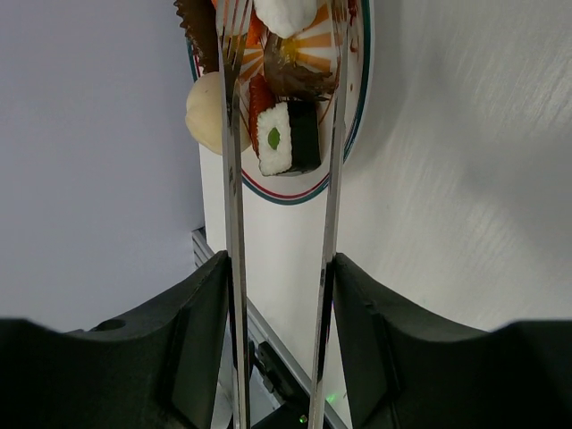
**how much do we shift the wrist sideways to center the fingers on the food at x=203, y=118
Options: right: 5.5 cm | left: 5.5 cm**
left: 5.5 cm

**Let me know the depth of the food at x=203, y=118.
Options: 23.4 cm | 106.9 cm | 50.0 cm | 10.9 cm**
23.4 cm

**How far left or right of the fingertips is the plate at x=281, y=189?**
left: 0.3 cm

**Along the approach vector, what's the offset from the TCP to the plate at x=281, y=189?
Options: 9.2 cm | 5.8 cm**
9.2 cm

